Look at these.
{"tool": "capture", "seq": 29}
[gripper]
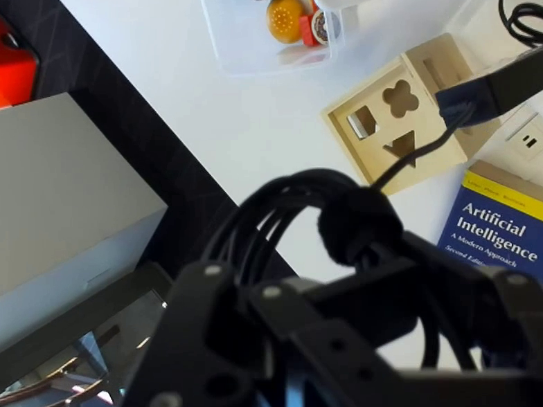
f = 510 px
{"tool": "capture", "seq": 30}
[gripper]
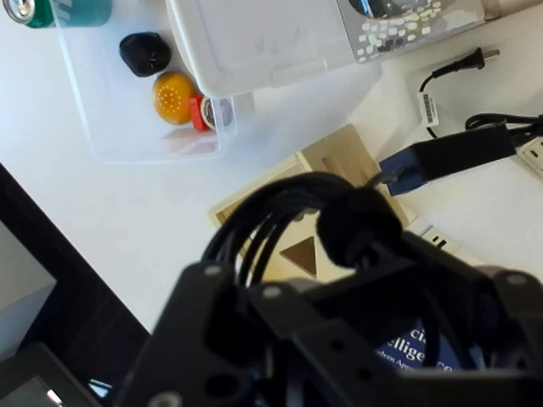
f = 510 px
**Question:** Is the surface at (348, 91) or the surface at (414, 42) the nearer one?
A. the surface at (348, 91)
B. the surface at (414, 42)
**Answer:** B.

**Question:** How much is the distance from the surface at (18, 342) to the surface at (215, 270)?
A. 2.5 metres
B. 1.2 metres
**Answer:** A.

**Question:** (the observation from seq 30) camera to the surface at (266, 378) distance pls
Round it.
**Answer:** 0.1 metres

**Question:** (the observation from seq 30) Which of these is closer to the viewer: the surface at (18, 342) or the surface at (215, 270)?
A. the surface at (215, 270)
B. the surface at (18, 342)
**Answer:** A.

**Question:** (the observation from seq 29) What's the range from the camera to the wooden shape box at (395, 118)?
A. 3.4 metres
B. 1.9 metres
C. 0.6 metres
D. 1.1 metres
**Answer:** C.

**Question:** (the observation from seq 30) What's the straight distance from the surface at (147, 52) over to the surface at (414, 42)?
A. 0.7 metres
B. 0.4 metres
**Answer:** B.

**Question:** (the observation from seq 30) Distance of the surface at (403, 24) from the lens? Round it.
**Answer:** 0.4 metres

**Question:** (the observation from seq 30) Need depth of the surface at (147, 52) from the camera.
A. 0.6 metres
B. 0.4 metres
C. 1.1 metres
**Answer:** A.

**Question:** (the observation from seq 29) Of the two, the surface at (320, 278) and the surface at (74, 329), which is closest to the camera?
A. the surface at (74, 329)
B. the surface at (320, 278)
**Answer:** B.

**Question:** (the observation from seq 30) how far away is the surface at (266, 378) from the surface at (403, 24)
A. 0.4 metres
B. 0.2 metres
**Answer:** A.

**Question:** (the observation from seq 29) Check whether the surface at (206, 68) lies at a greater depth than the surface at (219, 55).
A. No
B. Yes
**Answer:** B.

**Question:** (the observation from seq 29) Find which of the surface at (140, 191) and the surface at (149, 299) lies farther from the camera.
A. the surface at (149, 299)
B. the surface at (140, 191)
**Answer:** A.

